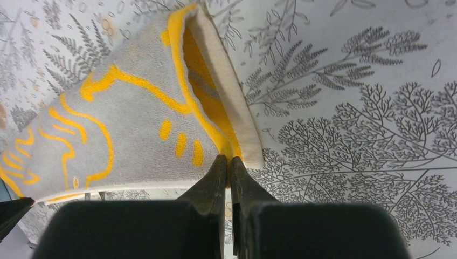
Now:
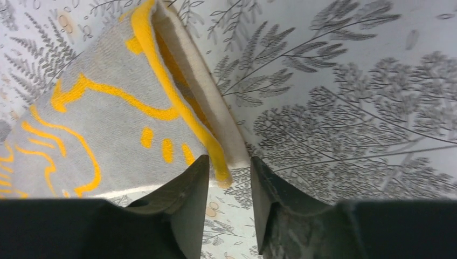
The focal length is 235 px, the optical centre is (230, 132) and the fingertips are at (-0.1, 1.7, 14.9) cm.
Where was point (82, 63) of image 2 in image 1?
[116, 55]
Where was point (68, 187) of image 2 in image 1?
[81, 174]
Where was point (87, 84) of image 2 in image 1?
[117, 75]
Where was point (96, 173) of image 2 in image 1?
[109, 162]
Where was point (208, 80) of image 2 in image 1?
[235, 85]
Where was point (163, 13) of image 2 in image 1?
[200, 19]
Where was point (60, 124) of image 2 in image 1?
[85, 113]
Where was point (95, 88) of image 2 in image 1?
[124, 79]
